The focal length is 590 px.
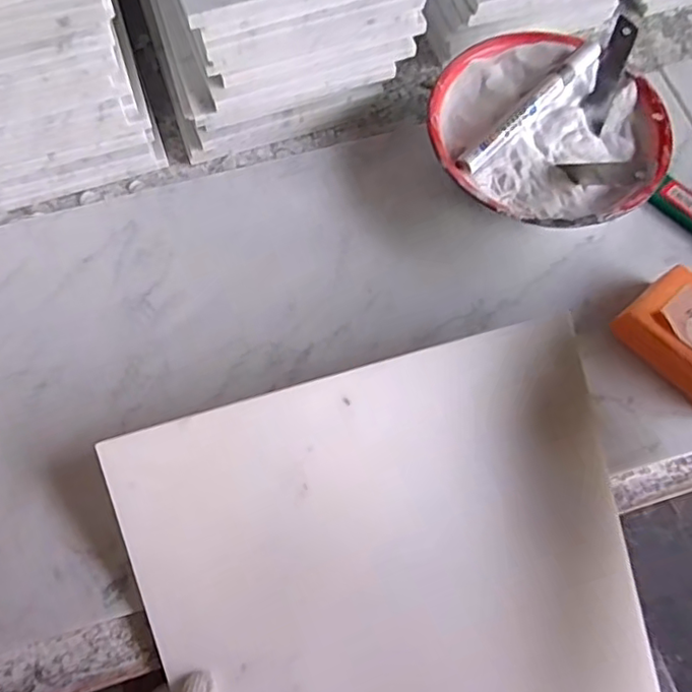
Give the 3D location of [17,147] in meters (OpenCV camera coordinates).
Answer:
(-0.234, -0.141, 0.405)

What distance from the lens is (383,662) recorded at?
14.23 inches

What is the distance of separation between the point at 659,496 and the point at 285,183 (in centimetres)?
35.3

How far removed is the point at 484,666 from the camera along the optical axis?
0.36 m

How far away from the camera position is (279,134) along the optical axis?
48.3cm

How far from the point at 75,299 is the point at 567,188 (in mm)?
367

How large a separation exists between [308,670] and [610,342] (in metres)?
0.30

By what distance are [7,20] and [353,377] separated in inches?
11.24

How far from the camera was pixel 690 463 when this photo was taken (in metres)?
0.42

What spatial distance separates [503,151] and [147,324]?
28.6 centimetres

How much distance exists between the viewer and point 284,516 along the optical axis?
0.36 meters

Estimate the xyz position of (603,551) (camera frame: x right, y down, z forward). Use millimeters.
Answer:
(165, 134, 395)

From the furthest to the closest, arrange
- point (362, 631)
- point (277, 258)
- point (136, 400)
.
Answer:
1. point (277, 258)
2. point (136, 400)
3. point (362, 631)

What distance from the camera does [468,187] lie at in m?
0.42

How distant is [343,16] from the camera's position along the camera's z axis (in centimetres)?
40.6

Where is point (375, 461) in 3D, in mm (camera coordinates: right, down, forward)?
(17, 73, 369)

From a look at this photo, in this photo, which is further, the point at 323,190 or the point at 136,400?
the point at 323,190

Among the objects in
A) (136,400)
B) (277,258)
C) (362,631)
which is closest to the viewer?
(362,631)

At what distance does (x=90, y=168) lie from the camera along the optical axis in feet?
1.47

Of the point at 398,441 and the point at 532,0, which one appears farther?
the point at 532,0

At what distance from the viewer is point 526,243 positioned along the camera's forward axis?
1.527 ft

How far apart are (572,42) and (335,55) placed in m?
0.19

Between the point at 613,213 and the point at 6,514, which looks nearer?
the point at 6,514
